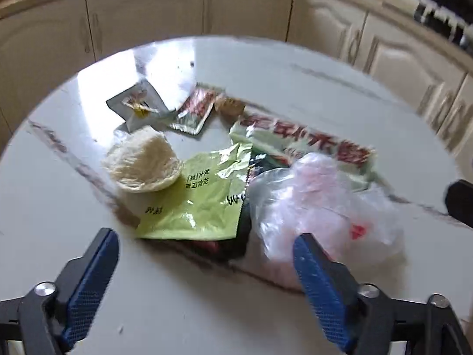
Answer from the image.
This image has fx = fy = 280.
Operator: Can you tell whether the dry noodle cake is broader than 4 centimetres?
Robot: yes
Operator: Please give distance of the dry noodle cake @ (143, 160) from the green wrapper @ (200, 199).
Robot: Estimated: 6.4 centimetres.
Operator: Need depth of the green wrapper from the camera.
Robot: 20.1 centimetres.
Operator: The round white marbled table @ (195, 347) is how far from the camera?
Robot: Estimated at 15.4 centimetres.
